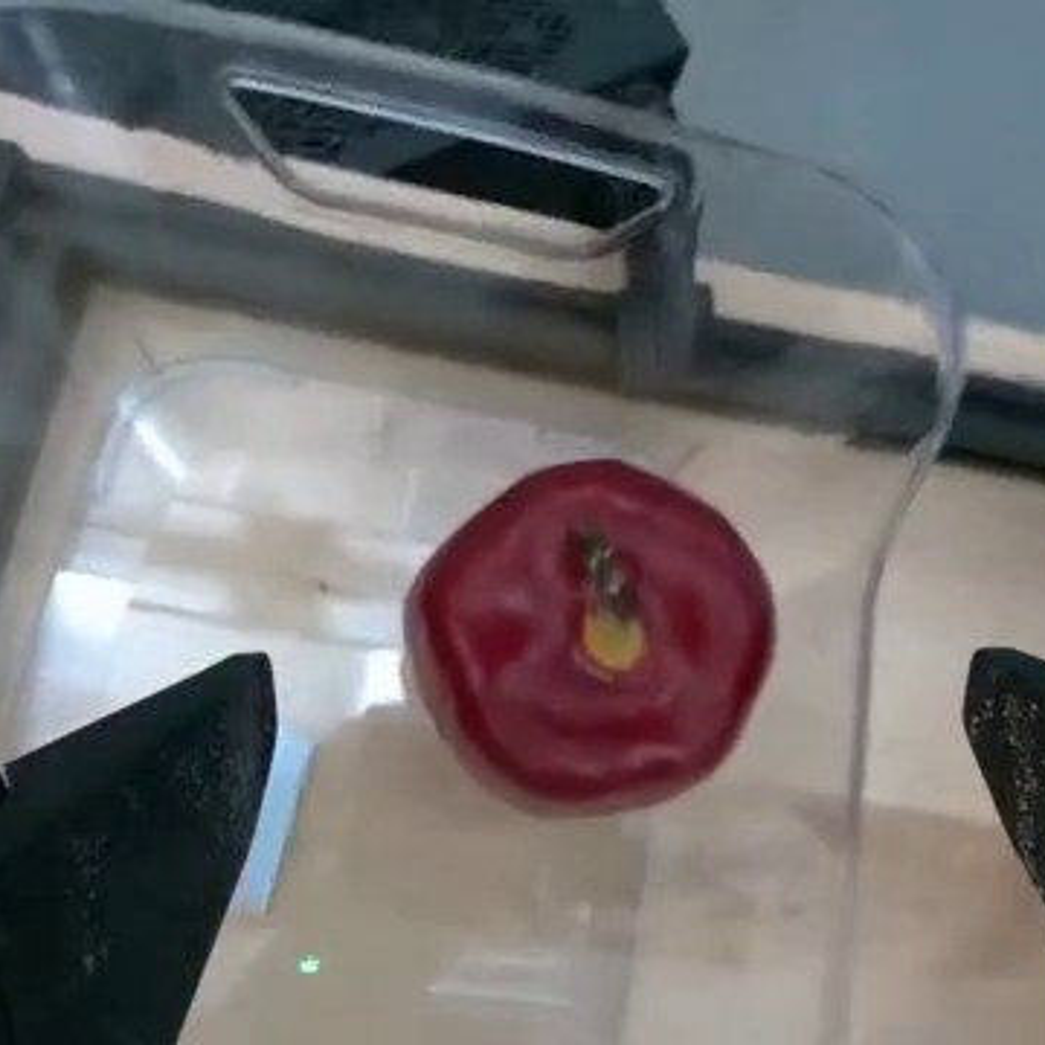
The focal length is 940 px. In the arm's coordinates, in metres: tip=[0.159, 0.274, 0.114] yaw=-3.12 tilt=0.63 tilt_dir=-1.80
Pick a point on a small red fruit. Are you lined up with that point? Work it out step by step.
Small red fruit: at (593, 631)
Spot straight below the gripper: (554, 719)
Error right in the picture ~ 0.007 m
Error up in the picture ~ 0.015 m
Picture right, in the arm's axes = (cos(yaw), sin(yaw)) = (cos(-3.12), sin(-3.12)) = (-1.000, -0.022)
Picture up, in the arm's axes = (-sin(yaw), cos(yaw)) = (0.022, -1.000)
Move = error right * picture right + error up * picture up = 0.007 * (-1.000, -0.022) + 0.015 * (0.022, -1.000) = (-0.007, -0.015) m
Goal = tip + move = (0.159, 0.274) + (-0.007, -0.015) = (0.152, 0.259) m
Length of the move = sqrt((-0.007)**2 + (-0.015)**2) = 0.017 m
Lined up (within 0.02 m)? 0.017 < 0.02, so yes
